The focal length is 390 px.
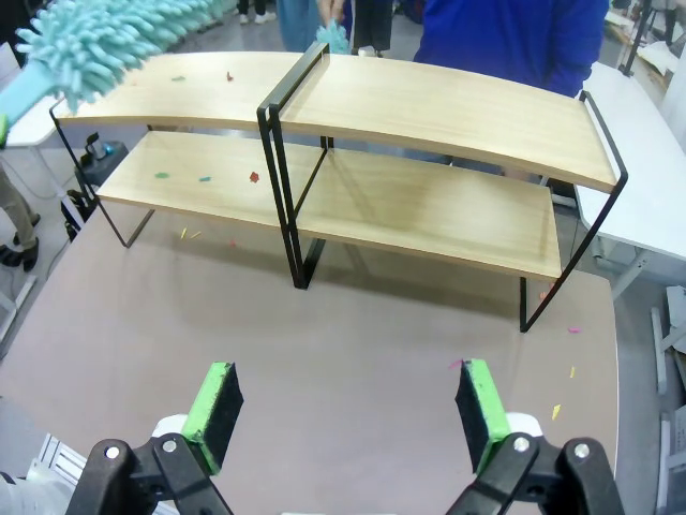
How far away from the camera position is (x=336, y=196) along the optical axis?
23.19 inches

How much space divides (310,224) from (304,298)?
16.5 centimetres

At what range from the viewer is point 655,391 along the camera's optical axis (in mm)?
1314

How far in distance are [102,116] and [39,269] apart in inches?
77.64

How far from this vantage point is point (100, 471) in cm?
7.2

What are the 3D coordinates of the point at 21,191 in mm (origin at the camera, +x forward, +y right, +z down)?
(2219, -2501, -580)

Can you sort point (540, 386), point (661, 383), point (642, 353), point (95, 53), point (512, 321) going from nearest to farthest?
point (95, 53) → point (540, 386) → point (512, 321) → point (661, 383) → point (642, 353)

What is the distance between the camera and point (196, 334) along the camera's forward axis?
0.633 meters

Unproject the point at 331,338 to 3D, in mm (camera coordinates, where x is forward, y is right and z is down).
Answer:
(626, -19, 118)

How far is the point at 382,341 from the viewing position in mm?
621

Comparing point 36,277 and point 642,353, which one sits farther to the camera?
point 36,277

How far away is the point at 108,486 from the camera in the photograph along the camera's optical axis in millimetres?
69

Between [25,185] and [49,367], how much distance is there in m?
2.679

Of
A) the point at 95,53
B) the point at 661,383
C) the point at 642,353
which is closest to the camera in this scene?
the point at 95,53

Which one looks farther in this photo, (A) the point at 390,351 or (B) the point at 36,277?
(B) the point at 36,277

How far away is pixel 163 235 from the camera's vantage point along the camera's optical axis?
0.766 metres

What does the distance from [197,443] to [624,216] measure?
1001mm

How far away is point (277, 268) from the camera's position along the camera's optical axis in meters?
0.709

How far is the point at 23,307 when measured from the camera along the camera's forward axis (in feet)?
5.347

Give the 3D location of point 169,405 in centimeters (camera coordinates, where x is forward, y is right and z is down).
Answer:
(55.9, -28.2, 22.6)

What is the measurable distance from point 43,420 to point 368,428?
1.961ft

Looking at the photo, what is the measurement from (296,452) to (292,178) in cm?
42.7

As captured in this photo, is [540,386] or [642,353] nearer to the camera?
[540,386]
